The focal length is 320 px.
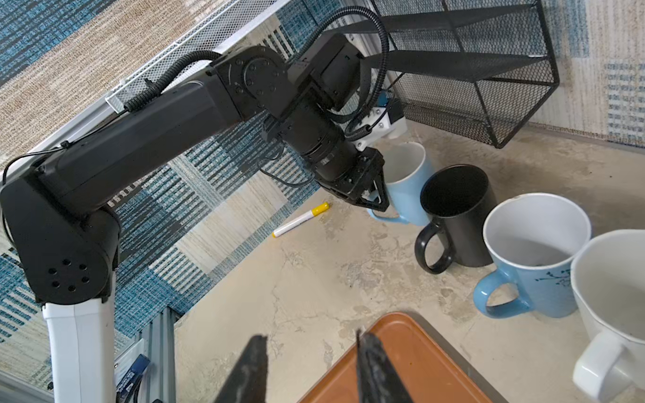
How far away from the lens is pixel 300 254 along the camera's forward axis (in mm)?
621

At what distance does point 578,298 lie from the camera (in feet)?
0.813

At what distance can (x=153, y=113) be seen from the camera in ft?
0.919

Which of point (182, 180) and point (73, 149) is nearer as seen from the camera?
point (73, 149)

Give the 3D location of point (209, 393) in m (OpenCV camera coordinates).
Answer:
(-0.180, 0.282, 0.525)

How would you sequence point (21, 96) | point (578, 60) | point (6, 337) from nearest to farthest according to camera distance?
point (578, 60) < point (21, 96) < point (6, 337)

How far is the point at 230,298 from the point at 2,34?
56.3 centimetres

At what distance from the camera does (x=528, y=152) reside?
0.492 meters

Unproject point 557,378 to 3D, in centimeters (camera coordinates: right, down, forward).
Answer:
(21.5, 15.1, 31.5)

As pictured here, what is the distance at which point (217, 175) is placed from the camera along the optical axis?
69.4cm

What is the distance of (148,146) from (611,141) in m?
0.586

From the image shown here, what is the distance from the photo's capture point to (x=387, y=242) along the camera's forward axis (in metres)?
0.524

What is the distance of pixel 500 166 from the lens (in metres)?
0.503

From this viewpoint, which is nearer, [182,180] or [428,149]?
[428,149]

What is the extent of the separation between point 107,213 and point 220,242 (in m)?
0.438

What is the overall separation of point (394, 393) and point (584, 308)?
0.798 feet

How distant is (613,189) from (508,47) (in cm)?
21.9

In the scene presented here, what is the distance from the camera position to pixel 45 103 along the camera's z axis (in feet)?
1.707

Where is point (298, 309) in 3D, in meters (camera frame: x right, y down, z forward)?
(-0.040, 0.162, 0.534)

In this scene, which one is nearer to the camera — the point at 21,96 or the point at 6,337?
the point at 21,96

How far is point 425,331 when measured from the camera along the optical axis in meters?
0.406

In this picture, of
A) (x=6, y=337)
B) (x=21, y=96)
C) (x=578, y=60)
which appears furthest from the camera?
(x=6, y=337)

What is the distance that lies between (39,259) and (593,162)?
0.625 m
